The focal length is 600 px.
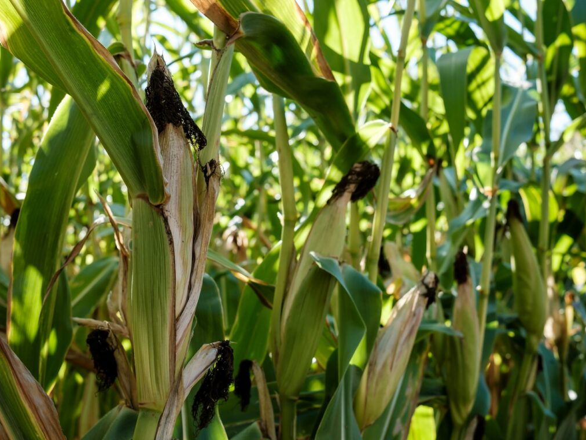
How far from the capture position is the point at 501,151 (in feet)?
3.90

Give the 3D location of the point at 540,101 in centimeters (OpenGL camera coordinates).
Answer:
(64, 31, -156)

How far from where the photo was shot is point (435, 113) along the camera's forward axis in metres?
1.71

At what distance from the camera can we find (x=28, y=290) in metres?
0.76

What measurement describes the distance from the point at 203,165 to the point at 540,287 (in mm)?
917

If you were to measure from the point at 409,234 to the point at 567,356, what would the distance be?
3.29 feet

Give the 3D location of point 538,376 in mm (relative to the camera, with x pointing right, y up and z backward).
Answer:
(588, -375, -1449)

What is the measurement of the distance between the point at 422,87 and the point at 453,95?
0.20 feet

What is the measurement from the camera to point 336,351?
3.06ft

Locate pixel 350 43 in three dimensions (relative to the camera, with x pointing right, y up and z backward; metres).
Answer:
(0.09, 0.29, -0.98)

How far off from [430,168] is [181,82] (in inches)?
73.2

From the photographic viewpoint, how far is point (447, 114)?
116cm

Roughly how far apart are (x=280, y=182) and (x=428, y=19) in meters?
0.43

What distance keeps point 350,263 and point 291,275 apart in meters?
0.29

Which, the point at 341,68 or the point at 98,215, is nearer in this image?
the point at 341,68

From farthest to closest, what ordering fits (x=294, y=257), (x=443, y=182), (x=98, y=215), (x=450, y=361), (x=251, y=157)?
(x=251, y=157), (x=98, y=215), (x=443, y=182), (x=450, y=361), (x=294, y=257)

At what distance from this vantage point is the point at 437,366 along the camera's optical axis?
50.0 inches

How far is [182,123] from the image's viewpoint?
1.90 feet

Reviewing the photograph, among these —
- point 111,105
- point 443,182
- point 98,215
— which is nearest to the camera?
point 111,105

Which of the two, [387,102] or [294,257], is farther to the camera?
[387,102]

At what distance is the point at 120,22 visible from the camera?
86 cm

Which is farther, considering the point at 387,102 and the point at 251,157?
the point at 251,157

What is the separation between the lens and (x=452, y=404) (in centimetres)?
110
